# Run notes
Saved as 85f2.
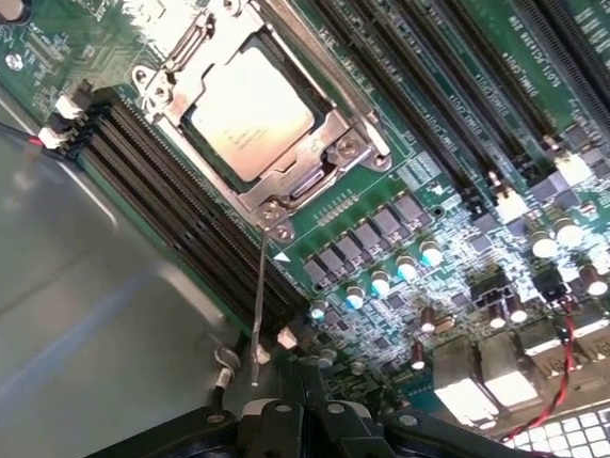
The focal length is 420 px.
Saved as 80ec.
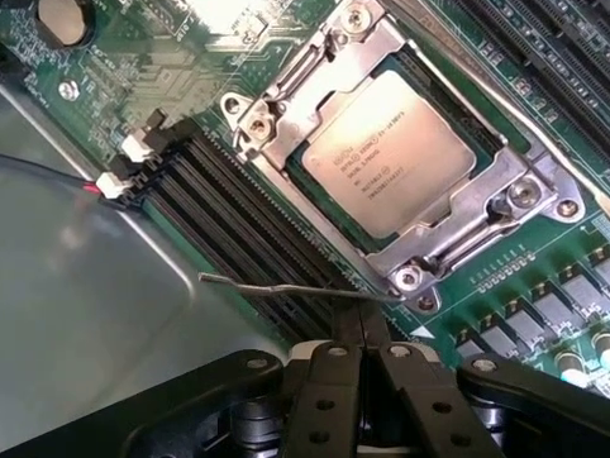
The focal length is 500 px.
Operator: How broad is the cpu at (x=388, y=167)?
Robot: 4.3 centimeters.
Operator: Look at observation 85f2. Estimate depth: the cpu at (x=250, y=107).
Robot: 17.0 centimeters.
